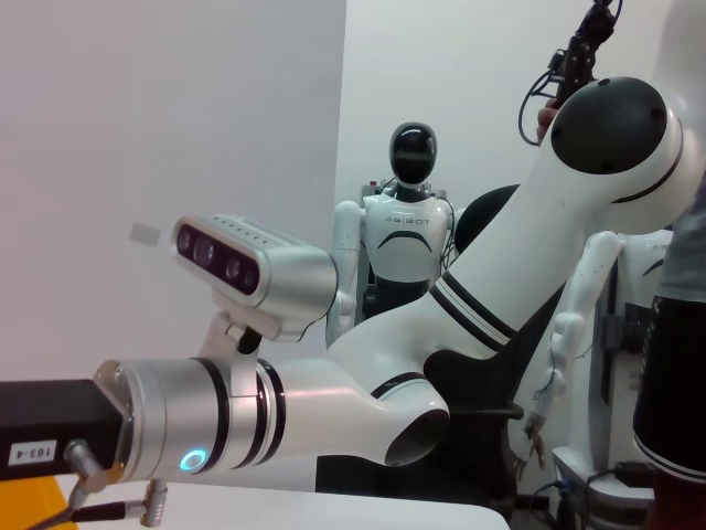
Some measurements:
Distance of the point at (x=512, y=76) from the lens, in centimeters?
~252.1 centimeters
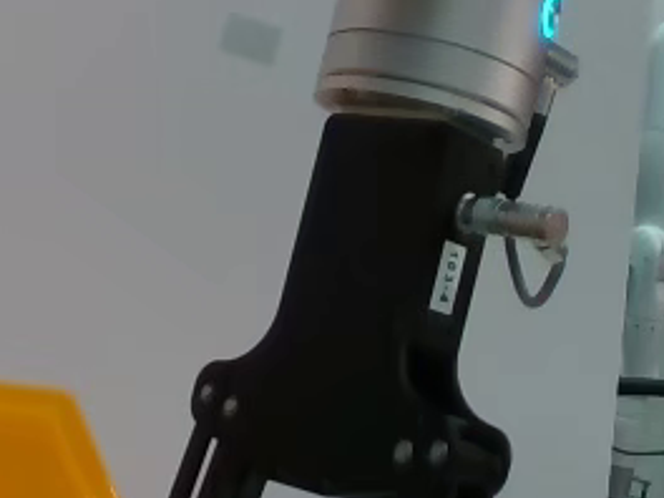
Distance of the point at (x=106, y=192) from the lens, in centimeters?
~81.6 centimeters
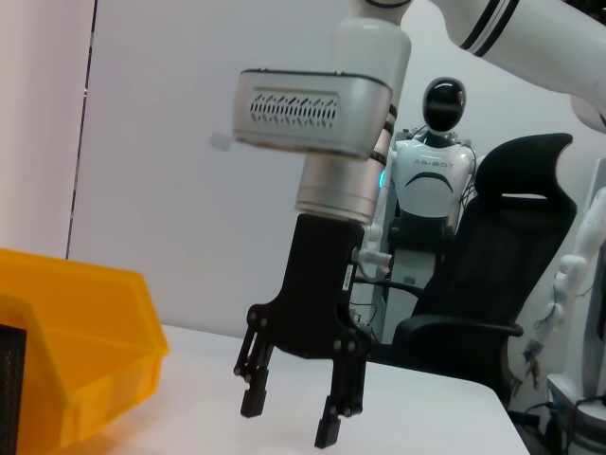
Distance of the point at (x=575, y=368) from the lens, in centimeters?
~252.0 centimeters
